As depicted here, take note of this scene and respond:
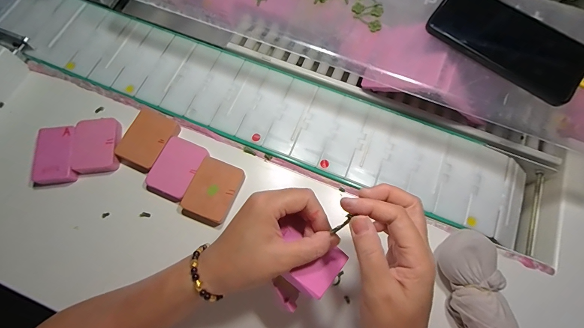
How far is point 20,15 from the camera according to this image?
17.84 inches

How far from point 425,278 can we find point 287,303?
0.433 feet

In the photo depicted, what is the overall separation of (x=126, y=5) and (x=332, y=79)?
0.342m

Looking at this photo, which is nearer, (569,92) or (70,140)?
(569,92)

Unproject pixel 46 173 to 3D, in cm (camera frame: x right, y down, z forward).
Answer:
(-29.5, 1.1, 36.2)

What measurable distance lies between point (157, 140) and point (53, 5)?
11.50 inches

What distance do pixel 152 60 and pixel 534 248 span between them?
1.881ft

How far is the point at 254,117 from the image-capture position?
1.323 ft

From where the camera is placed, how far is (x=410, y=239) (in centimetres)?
22.8

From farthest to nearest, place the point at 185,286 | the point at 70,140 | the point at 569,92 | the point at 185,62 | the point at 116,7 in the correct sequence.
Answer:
the point at 116,7
the point at 185,62
the point at 70,140
the point at 569,92
the point at 185,286

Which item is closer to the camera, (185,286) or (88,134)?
(185,286)

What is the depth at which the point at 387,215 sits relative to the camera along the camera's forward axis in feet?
0.777

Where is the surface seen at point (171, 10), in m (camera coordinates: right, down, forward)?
(-0.143, -0.184, 0.360)

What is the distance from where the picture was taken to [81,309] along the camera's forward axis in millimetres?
288

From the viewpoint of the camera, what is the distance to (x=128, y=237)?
0.448 meters

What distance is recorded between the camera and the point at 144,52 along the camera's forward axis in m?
0.433

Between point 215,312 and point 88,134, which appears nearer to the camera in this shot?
point 215,312

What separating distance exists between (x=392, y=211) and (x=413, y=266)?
0.138 ft

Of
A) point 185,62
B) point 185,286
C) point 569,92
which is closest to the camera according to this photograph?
point 185,286

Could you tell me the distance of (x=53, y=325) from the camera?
284 mm

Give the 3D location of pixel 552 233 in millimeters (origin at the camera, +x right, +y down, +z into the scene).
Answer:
(328, 87, 380)

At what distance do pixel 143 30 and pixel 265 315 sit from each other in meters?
0.427

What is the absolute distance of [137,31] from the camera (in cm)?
44.6
